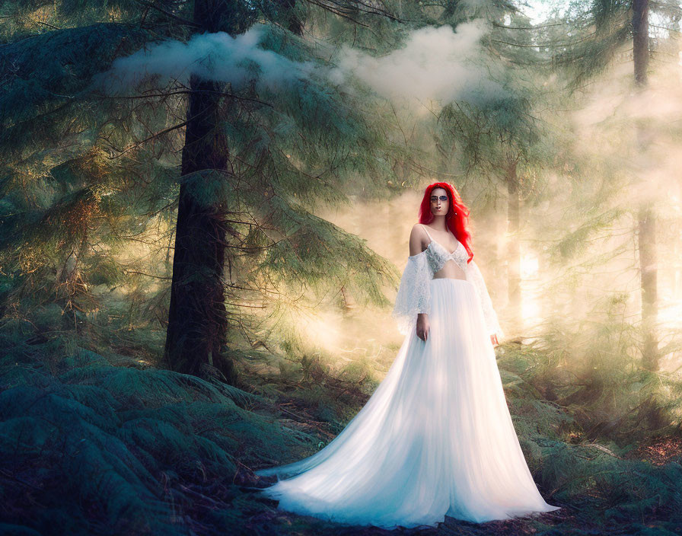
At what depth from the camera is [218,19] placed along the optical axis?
5836mm

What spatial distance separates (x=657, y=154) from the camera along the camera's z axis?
758cm

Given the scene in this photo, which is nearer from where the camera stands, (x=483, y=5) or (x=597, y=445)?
(x=597, y=445)

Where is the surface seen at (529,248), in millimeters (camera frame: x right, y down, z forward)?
(2909, -300, 9055)

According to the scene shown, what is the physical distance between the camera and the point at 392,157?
617 cm

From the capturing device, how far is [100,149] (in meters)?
5.92

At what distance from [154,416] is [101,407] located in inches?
12.7

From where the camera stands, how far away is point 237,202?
17.9ft

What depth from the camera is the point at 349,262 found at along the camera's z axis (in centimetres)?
557

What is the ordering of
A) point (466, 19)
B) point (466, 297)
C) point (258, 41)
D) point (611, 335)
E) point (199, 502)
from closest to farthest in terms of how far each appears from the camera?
point (199, 502) < point (466, 297) < point (258, 41) < point (611, 335) < point (466, 19)

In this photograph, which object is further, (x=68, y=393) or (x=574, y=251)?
(x=574, y=251)

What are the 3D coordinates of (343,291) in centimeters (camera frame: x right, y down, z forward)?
(3, 25, 602)

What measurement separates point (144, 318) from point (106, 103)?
7.86ft

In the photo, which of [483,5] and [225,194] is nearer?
[225,194]

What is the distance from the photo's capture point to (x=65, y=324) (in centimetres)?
747

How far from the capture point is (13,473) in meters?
2.72

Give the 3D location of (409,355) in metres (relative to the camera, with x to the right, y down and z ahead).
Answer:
(0.47, 0.61, 4.08)

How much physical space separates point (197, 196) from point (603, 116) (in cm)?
590

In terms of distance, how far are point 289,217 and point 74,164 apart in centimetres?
223

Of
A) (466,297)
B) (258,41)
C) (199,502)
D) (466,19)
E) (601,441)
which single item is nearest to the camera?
(199,502)

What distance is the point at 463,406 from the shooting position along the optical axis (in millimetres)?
3873

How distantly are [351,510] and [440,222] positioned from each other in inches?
80.6

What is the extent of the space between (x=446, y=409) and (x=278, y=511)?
4.07ft
